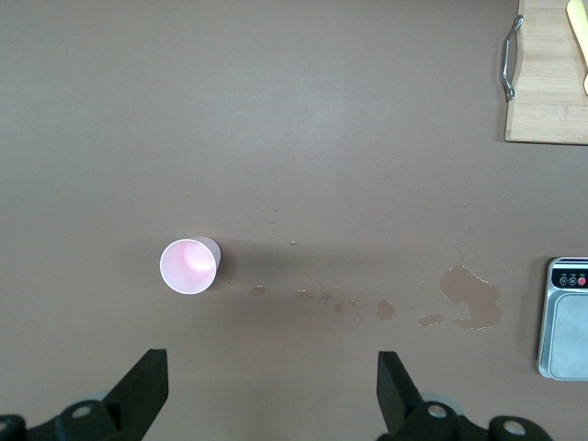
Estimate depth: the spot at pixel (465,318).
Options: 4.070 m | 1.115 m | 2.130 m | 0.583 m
0.583 m
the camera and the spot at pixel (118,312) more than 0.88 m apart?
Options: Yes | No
No
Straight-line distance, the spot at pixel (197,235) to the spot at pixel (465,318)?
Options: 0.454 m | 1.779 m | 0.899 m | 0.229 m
0.454 m
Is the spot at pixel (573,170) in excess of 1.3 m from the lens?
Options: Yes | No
No
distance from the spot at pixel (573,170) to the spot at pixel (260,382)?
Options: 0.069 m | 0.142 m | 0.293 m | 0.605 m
0.605 m
